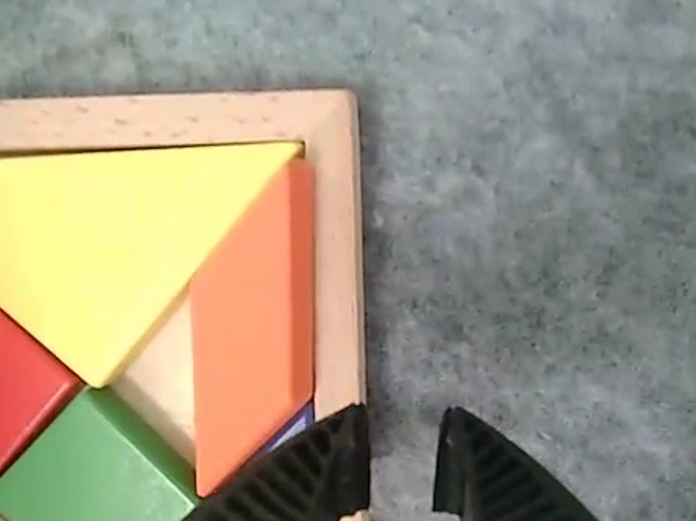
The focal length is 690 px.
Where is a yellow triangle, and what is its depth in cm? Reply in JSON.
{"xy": [82, 243], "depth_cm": 14.7}
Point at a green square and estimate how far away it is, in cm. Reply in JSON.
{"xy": [99, 488], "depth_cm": 15.3}
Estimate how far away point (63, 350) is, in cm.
15.1
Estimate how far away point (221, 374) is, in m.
0.146
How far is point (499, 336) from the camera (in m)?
0.154
